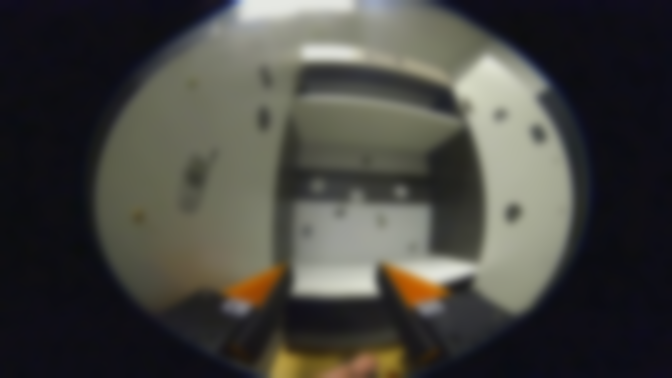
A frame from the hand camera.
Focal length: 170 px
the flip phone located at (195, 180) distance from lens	88 mm
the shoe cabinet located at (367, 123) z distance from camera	434 mm
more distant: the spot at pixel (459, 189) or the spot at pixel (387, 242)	the spot at pixel (387, 242)
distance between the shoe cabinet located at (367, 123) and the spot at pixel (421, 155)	287 mm
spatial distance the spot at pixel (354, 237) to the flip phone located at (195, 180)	504 mm
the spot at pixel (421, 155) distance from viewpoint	575 mm
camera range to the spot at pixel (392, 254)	526 mm
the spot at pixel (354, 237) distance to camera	531 mm
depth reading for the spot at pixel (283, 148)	360 mm
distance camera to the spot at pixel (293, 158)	481 mm
